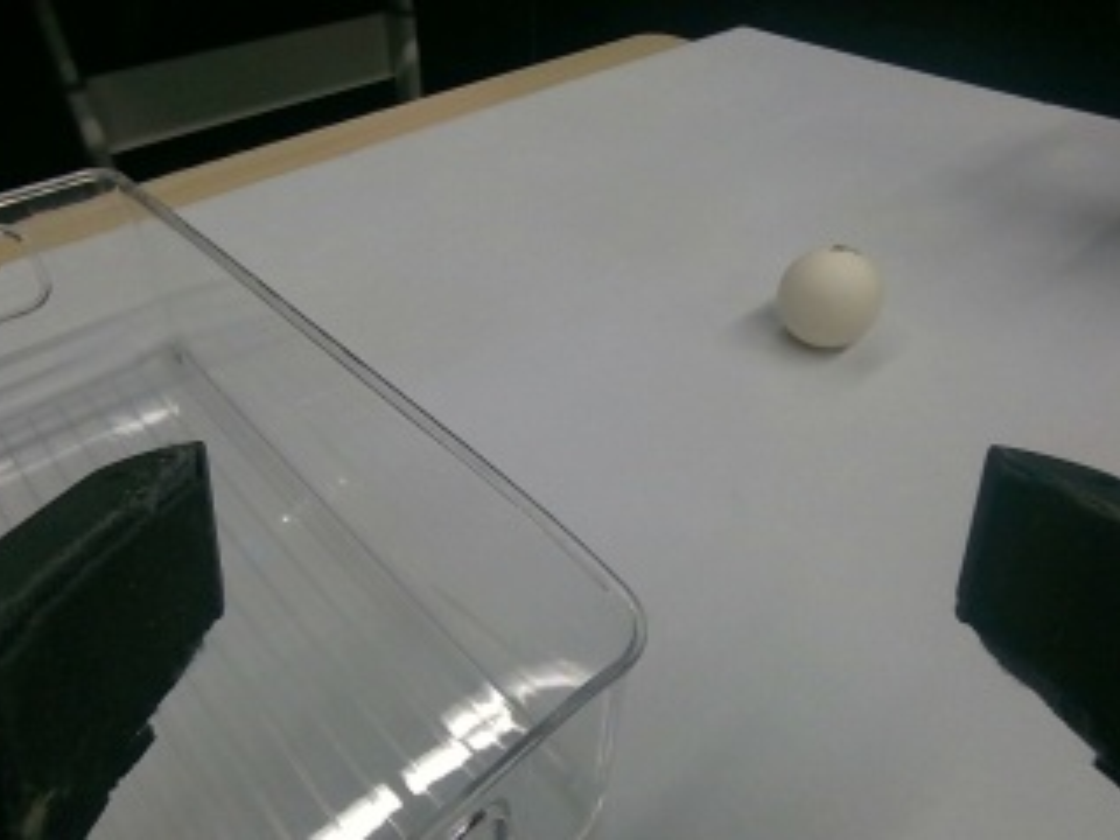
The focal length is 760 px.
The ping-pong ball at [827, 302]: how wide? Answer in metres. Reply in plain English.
To grasp the ping-pong ball at [827, 302], the gripper must open about 0.040 metres.
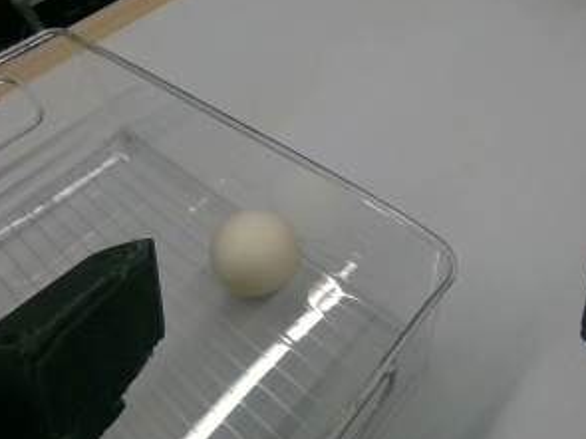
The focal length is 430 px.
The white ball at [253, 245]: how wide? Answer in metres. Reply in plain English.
To grasp the white ball at [253, 245], the gripper must open about 0.039 metres.
